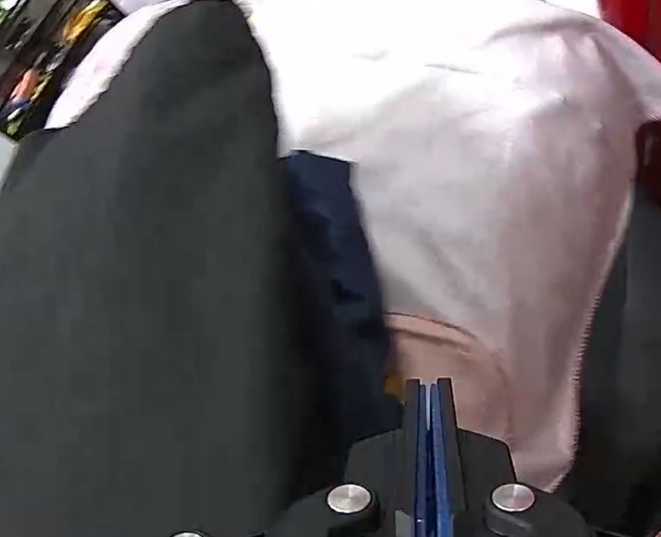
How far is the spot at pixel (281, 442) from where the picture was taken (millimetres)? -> 144 millimetres.
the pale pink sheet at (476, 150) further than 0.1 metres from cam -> Yep.
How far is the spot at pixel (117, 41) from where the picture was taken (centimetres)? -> 61.8 centimetres.
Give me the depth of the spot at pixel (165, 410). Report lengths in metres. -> 0.150 metres.
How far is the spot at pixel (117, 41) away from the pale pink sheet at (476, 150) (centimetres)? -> 55.0 centimetres.
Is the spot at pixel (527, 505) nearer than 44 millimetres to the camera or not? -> Nope.
